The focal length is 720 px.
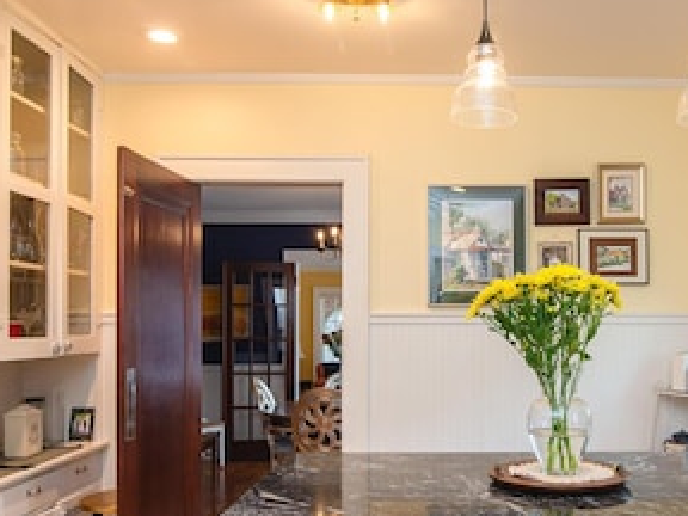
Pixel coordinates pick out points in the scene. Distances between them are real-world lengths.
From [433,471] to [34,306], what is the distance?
1.96m

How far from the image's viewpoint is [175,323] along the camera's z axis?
3491 mm

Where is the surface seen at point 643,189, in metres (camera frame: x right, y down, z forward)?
(1.52, -0.34, 3.51)

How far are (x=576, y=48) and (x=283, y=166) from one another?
1.51m

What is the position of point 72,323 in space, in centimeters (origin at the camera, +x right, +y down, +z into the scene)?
(-120, 32, 344)

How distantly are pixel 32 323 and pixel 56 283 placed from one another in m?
0.22

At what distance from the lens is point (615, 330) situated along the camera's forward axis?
3.47m

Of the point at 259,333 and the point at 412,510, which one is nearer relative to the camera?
the point at 412,510

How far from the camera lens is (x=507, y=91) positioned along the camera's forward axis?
1.98 m

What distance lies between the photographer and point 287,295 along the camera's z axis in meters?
7.72

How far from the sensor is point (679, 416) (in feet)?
11.1

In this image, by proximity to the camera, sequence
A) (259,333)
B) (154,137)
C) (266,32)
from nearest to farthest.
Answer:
(266,32) → (154,137) → (259,333)

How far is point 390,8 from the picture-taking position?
115 inches

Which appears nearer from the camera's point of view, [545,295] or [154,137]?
[545,295]

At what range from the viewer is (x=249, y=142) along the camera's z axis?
3782 mm

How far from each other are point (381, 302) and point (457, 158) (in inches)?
32.3

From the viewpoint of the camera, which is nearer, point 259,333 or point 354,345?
point 354,345

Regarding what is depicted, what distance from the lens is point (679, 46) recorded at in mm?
3130

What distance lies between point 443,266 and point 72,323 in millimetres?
1740

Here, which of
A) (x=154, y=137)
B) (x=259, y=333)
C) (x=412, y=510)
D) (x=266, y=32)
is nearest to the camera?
(x=412, y=510)

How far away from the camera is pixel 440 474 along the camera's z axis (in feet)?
6.14

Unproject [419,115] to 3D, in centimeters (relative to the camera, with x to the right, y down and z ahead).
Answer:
(40, -70, 369)

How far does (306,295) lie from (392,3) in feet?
18.6
